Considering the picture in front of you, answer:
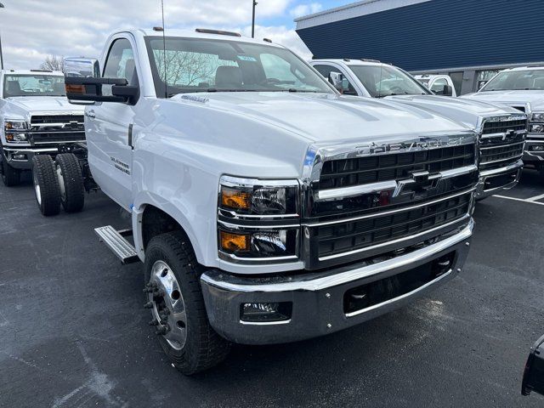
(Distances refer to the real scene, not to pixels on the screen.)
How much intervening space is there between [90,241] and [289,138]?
3.73 meters

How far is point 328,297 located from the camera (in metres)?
2.11

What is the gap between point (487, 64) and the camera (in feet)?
77.5

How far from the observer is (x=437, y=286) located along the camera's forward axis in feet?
8.95

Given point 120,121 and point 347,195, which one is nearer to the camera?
point 347,195

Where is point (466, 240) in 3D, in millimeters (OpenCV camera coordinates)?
(1296, 247, 2859)

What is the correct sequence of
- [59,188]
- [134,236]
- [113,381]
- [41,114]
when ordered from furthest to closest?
[41,114], [59,188], [134,236], [113,381]

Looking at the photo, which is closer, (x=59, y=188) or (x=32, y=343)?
(x=32, y=343)

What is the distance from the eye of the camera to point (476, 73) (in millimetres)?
24328

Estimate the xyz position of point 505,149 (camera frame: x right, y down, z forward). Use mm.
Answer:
(2982, -701, 5477)

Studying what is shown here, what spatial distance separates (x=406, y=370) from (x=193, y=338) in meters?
1.38

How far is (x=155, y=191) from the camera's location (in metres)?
2.64

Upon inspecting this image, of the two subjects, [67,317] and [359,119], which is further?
[67,317]

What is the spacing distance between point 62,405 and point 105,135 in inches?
96.2

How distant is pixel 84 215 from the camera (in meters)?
6.05

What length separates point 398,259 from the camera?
2.42 meters

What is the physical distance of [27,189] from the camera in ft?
25.7

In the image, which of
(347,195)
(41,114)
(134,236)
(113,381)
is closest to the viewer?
(347,195)

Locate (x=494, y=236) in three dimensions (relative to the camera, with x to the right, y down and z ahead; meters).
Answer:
(2.71, 0.40, 5.22)

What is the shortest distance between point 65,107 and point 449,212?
22.4 feet

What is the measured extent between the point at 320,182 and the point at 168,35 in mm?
2285

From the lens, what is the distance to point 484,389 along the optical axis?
256 cm

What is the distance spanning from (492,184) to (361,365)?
3.57 metres
